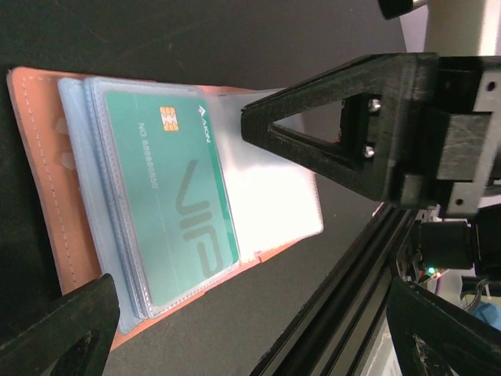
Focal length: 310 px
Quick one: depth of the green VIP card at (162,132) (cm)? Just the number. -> 13.2
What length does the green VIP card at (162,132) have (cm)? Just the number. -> 8.5
